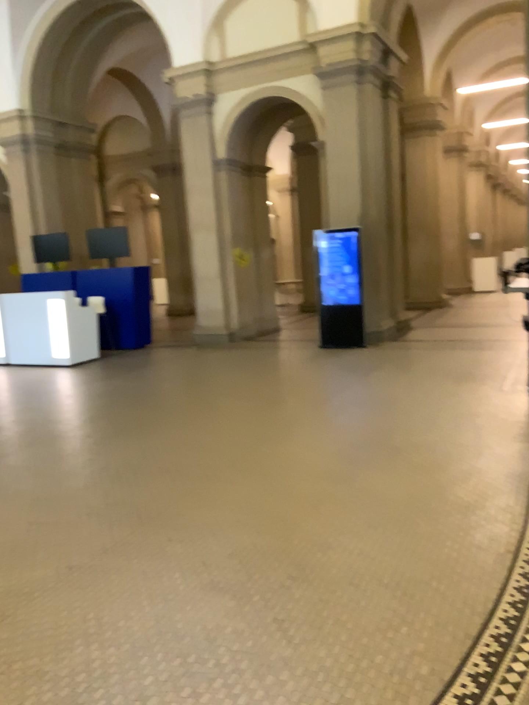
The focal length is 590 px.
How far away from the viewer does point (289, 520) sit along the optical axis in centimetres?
322

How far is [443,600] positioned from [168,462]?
2359 millimetres

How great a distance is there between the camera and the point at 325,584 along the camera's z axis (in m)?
2.57

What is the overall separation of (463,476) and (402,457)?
50 cm

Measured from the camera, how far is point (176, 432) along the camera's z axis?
4977mm

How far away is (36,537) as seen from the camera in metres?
3.22

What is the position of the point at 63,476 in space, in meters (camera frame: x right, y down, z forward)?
(-1.41, 0.88, 4.12)

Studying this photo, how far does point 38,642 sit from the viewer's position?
2.32 metres

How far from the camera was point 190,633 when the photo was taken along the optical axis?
2.30m

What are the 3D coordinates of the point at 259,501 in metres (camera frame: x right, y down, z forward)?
(-0.04, 0.89, 3.50)

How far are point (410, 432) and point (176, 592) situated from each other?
2.51m

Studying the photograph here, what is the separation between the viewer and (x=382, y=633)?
2.22 metres

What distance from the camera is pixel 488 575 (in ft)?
8.35

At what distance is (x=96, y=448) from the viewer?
4.67m

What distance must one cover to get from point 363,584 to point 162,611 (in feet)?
2.82

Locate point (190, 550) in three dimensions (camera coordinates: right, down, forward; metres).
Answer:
(-0.38, 1.00, 2.95)
